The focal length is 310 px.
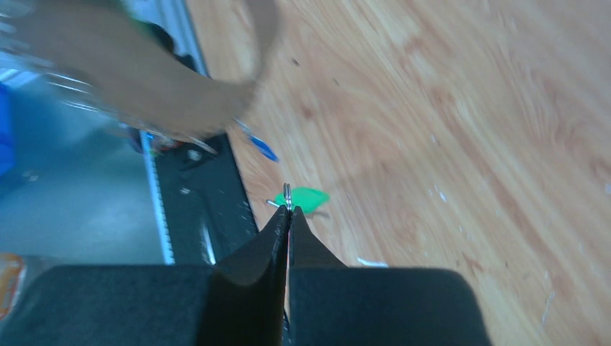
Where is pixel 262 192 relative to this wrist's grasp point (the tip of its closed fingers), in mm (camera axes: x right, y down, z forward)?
(-46, 7, 252)

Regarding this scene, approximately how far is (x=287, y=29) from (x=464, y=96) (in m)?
0.276

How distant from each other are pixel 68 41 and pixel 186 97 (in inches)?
2.53

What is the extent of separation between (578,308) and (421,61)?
309 mm

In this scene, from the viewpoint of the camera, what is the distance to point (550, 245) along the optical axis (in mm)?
301

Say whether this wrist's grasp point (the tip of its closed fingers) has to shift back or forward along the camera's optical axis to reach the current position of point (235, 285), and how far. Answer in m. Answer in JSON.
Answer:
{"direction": "back", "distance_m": 0.108}

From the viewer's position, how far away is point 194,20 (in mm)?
544

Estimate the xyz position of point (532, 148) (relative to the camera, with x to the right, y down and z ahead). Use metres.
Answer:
(0.249, -0.025, 0.333)

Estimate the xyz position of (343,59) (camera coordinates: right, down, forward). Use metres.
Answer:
(0.057, -0.157, 0.434)

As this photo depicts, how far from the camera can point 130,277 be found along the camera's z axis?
3.3 cm

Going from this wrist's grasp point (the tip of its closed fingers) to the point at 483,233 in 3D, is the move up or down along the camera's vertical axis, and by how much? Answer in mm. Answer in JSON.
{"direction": "down", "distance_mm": 45}

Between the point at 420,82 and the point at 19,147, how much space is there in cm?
68.1

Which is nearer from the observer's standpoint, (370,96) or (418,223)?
(418,223)

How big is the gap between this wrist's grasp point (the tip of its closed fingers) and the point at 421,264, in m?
0.234

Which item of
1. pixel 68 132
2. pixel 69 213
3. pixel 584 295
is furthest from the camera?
pixel 68 132

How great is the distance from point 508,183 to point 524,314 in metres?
0.129

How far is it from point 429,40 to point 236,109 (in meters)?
0.310

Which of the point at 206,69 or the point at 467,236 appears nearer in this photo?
the point at 467,236

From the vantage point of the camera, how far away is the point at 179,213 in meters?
0.419

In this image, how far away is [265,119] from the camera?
0.436 metres

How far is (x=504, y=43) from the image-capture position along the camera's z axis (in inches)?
14.94

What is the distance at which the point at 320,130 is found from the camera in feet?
1.339

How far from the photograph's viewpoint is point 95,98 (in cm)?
14.9

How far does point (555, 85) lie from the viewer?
348 millimetres

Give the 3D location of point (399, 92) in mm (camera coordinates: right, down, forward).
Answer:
(124, -100, 395)

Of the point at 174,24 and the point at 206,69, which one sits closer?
the point at 206,69

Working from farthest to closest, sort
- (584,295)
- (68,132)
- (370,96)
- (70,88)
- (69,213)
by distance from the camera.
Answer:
(68,132), (69,213), (370,96), (584,295), (70,88)
